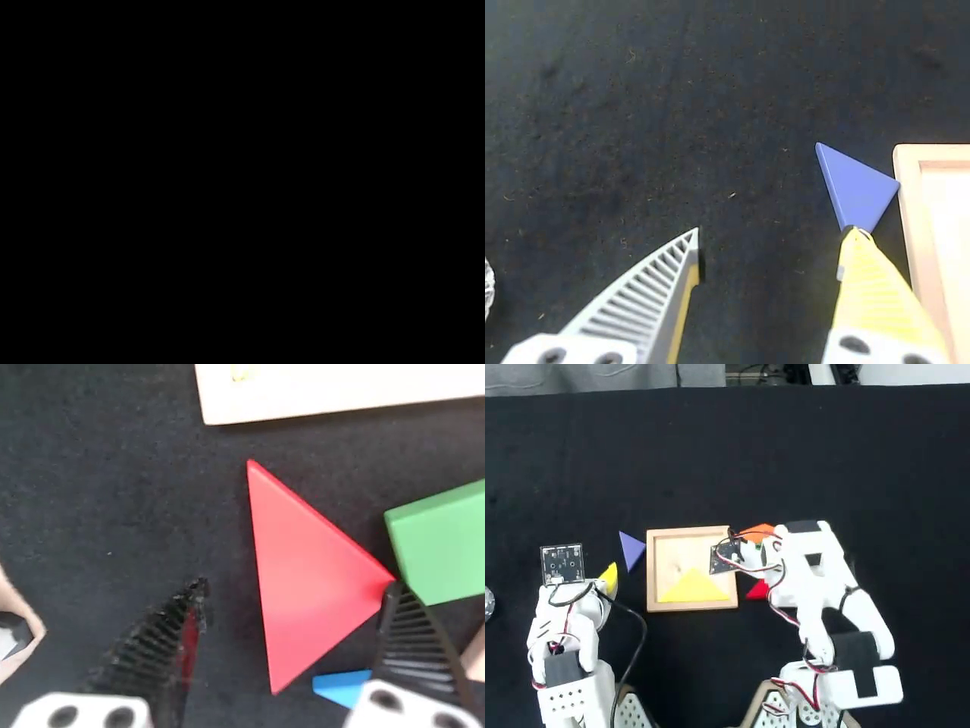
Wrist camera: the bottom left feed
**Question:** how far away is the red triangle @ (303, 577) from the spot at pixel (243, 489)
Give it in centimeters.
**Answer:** around 3.7 centimeters

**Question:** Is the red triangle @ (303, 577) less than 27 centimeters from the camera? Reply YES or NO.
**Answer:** YES

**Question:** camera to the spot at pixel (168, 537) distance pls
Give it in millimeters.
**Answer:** around 129 millimeters

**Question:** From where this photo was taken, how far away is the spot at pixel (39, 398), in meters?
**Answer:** around 0.111 meters

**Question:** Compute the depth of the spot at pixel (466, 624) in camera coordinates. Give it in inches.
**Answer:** around 5.0 inches

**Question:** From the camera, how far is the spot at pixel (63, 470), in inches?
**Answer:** around 4.8 inches

